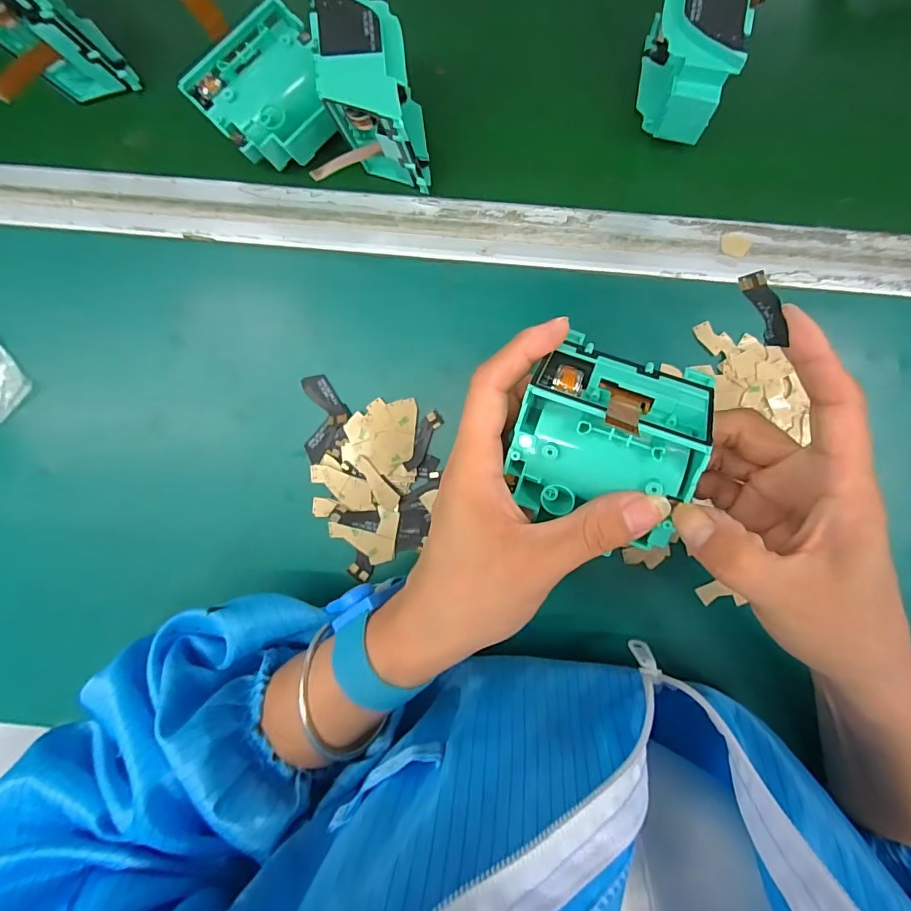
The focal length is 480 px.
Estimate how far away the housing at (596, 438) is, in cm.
19.9
